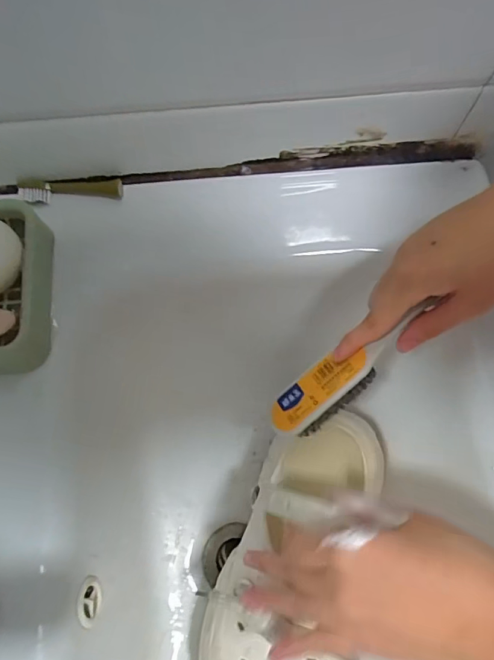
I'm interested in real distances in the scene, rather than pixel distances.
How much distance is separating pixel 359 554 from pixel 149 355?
8.81 inches

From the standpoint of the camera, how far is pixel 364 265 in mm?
373

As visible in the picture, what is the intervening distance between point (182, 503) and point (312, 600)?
18.6cm

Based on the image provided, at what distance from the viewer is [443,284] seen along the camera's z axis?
10.43 inches

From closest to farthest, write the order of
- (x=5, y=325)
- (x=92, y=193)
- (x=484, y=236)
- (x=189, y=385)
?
(x=484, y=236) → (x=5, y=325) → (x=92, y=193) → (x=189, y=385)

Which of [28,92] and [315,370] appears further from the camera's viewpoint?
[28,92]

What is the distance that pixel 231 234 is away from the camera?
376 mm

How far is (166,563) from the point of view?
0.387 metres

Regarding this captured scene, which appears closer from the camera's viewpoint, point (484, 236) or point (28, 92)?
point (484, 236)

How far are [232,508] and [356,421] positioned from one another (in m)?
0.148

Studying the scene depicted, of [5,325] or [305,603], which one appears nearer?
[305,603]

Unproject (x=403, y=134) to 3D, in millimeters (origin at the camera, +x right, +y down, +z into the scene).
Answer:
(130, -161, 369)

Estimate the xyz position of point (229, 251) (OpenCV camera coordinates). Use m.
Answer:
(-0.014, -0.066, 0.374)

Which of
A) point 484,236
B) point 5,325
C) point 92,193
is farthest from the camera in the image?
point 92,193

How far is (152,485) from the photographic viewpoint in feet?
1.285

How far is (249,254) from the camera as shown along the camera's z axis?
0.376 metres

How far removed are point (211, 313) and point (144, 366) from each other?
71 millimetres

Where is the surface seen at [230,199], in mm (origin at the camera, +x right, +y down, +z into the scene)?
(-14, -110, 379)

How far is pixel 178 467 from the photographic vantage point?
1.333ft

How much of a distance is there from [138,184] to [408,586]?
1.088 feet

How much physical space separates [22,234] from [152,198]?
102 mm

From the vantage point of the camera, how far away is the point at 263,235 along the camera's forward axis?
38.0cm

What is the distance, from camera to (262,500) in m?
0.328
